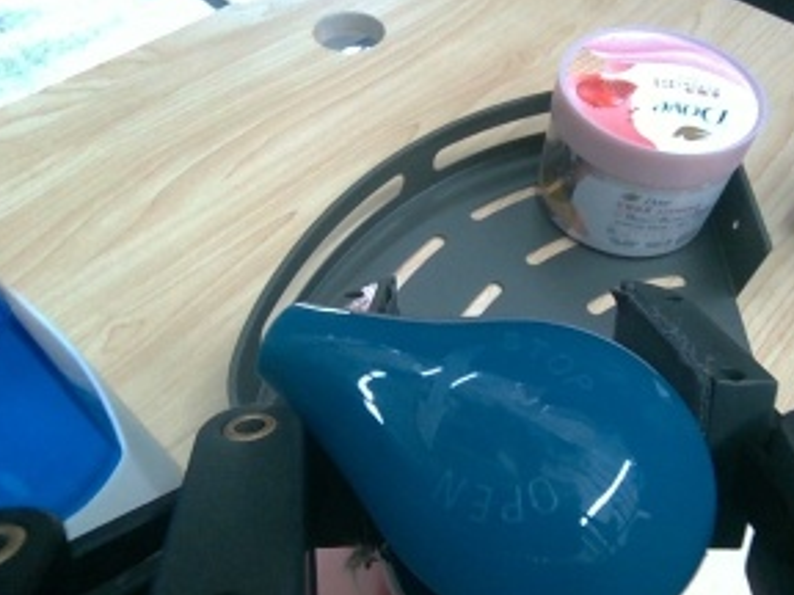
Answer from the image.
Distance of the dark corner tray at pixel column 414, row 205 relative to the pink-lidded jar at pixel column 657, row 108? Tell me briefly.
Best guess: 12.7cm.
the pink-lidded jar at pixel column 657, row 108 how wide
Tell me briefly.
Looks like 8.8cm.
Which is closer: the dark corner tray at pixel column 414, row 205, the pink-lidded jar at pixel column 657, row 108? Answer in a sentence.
Pretty sure it's the pink-lidded jar.
